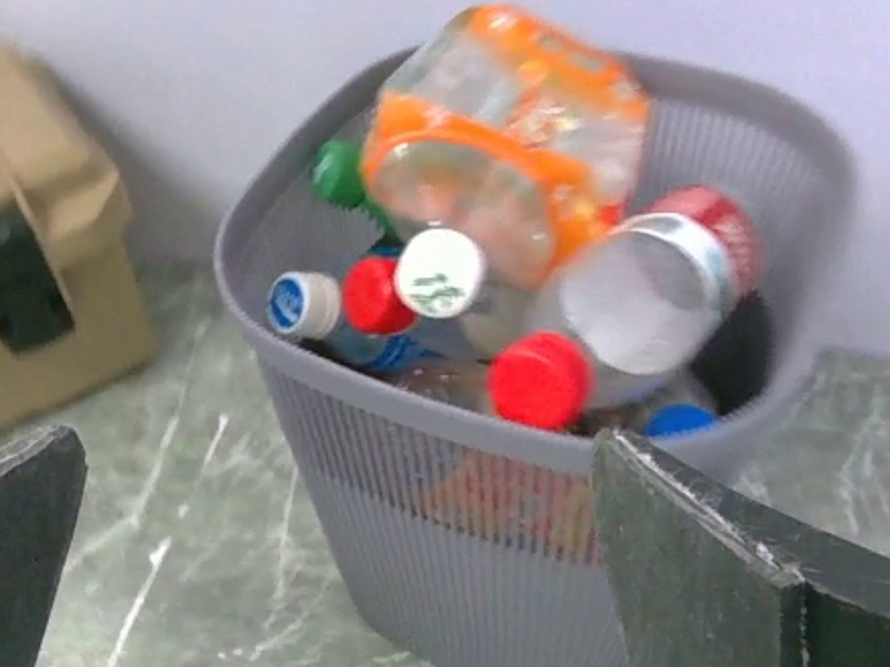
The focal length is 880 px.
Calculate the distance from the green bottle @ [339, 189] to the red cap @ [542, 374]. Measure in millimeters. 164
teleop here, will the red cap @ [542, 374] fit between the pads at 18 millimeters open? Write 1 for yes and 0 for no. 0
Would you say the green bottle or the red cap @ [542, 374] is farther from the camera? green bottle
